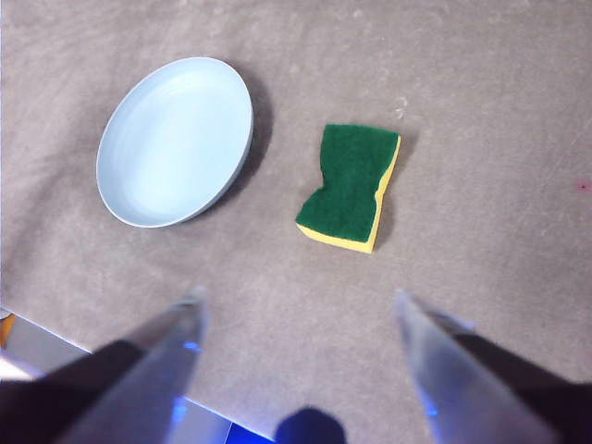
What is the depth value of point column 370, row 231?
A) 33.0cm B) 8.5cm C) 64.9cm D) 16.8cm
A
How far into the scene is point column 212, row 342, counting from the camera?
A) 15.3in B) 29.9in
A
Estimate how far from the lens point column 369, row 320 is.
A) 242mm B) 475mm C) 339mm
C
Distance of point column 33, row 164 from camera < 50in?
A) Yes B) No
A
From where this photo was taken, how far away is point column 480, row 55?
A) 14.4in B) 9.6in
A
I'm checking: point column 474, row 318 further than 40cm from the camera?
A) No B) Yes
A
